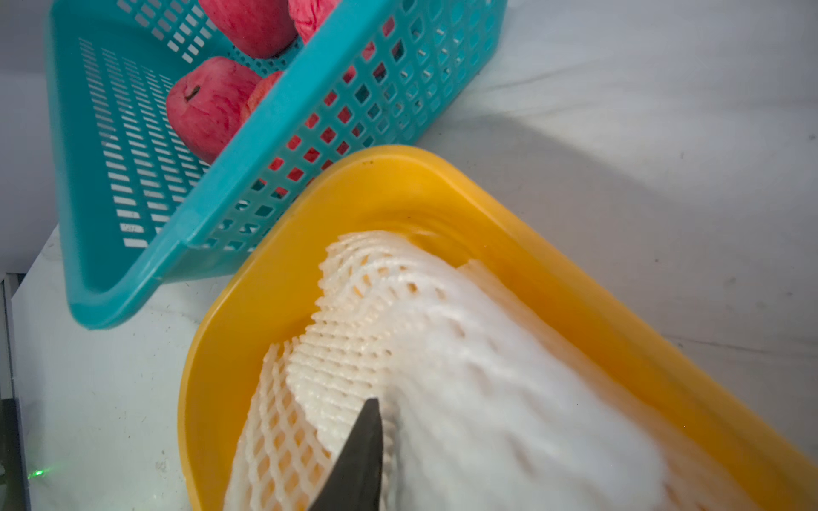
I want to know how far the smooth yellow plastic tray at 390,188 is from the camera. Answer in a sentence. The smooth yellow plastic tray at 390,188 sits about 13.2 cm away.
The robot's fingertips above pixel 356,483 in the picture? Yes.
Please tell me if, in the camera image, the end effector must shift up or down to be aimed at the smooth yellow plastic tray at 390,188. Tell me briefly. Needs to go up.
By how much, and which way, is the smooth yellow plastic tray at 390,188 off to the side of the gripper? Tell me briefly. 0.7 cm left, more or less.
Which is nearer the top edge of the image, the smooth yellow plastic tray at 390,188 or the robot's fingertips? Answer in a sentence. The smooth yellow plastic tray at 390,188 is closer to the top edge than the robot's fingertips.
